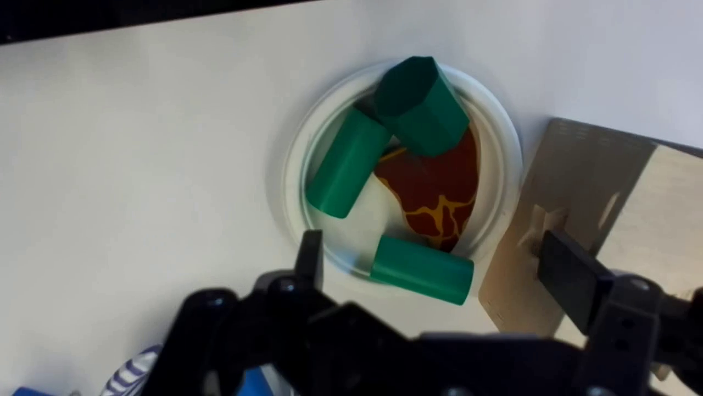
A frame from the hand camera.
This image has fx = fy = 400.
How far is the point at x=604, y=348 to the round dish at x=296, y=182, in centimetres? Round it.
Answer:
Measured point to point, the point at x=604, y=348 and the round dish at x=296, y=182 are 18 cm apart.
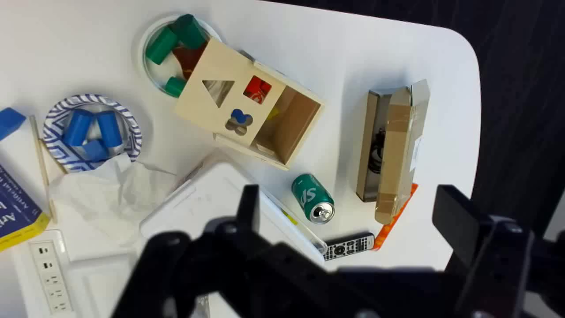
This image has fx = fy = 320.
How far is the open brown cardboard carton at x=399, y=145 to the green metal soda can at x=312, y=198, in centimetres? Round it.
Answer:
Measured point to point, the open brown cardboard carton at x=399, y=145 and the green metal soda can at x=312, y=198 are 20 cm apart.
